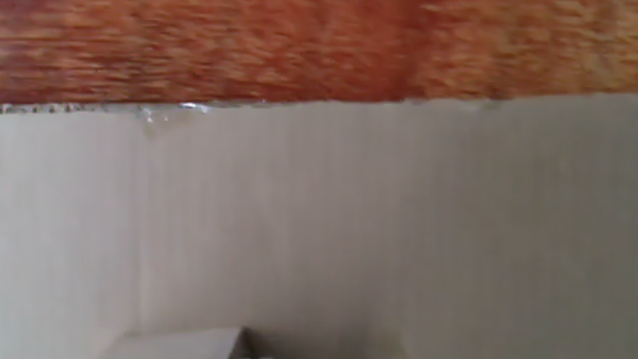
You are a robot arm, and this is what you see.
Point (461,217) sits 297 millimeters from the camera.
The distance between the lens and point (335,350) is 303 millimeters.
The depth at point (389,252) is 299 millimeters.
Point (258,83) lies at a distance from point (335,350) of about 122 millimeters.
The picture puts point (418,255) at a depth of 299 millimeters.
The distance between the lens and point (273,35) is 299 millimeters.
